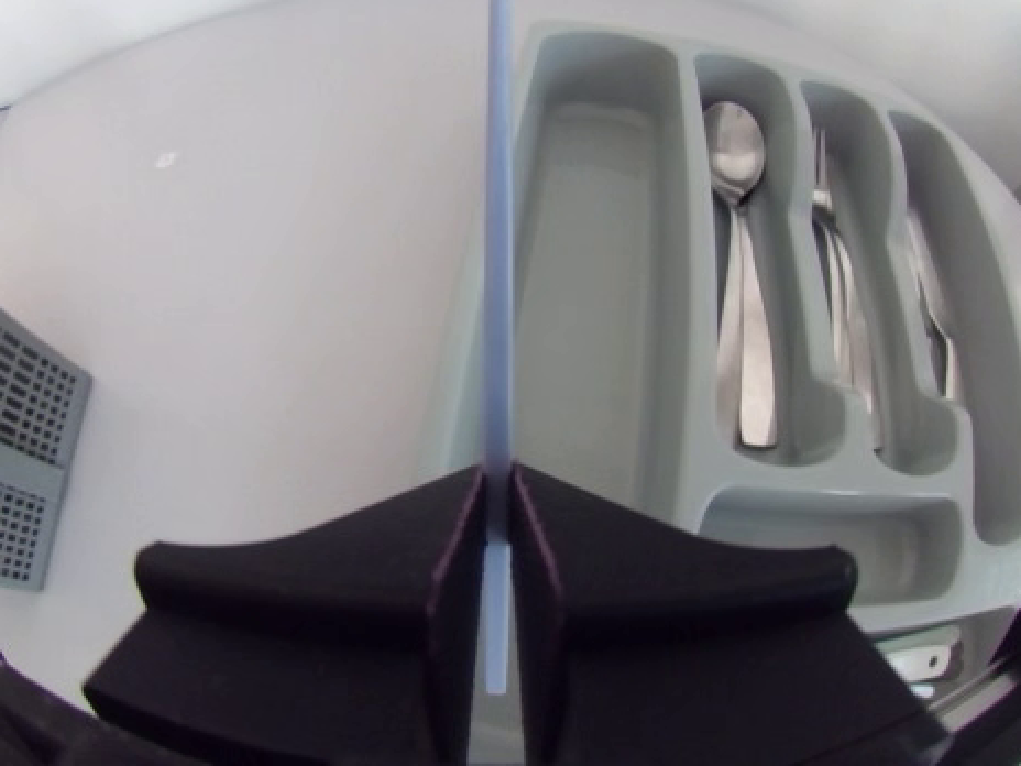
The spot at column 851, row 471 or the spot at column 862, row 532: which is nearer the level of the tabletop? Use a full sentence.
Of the spot at column 851, row 471 and the spot at column 862, row 532, the spot at column 862, row 532 is lower.

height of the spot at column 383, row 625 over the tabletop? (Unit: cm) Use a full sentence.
Measured up from the tabletop, the spot at column 383, row 625 is at 15.2 centimetres.

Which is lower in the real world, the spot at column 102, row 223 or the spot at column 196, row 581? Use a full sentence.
Of the spot at column 102, row 223 and the spot at column 196, row 581, the spot at column 102, row 223 is lower.

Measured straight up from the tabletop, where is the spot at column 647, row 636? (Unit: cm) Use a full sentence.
The spot at column 647, row 636 is 14.9 centimetres above the tabletop.

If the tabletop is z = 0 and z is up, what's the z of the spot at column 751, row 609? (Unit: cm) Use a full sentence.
Measured up from the tabletop, the spot at column 751, row 609 is at 15.1 centimetres.

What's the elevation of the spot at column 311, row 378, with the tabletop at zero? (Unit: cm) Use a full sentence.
The spot at column 311, row 378 is 0.0 centimetres above the tabletop.

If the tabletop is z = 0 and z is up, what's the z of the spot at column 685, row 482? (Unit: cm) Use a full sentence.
Measured up from the tabletop, the spot at column 685, row 482 is at 4.6 centimetres.

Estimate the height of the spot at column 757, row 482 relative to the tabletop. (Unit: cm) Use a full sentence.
Relative to the tabletop, the height of the spot at column 757, row 482 is 4.6 centimetres.

